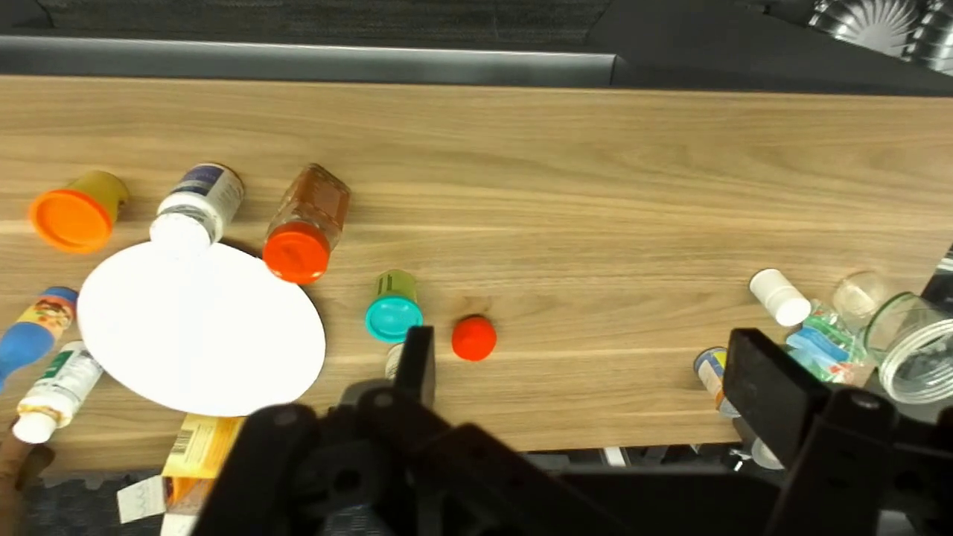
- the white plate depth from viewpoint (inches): 21.1
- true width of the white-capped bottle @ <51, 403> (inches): 1.7
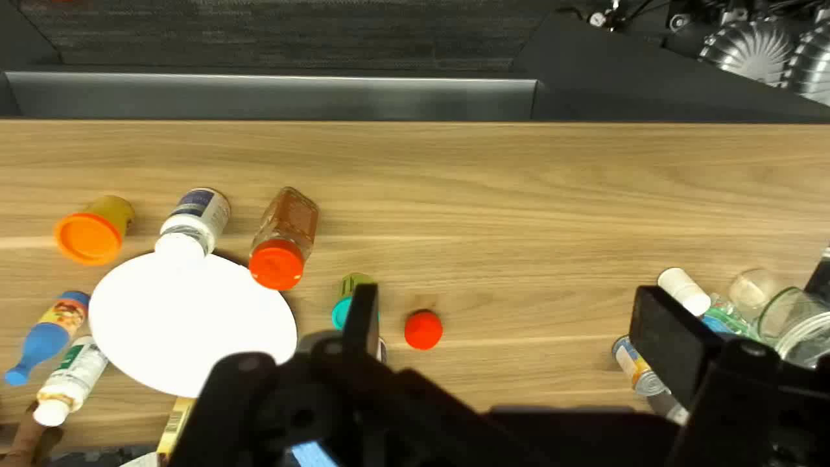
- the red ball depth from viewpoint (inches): 21.2
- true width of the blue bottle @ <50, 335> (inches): 1.3
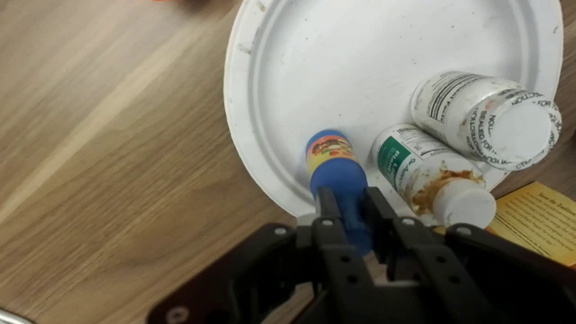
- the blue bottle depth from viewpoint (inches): 6.9
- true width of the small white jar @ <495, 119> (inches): 1.7
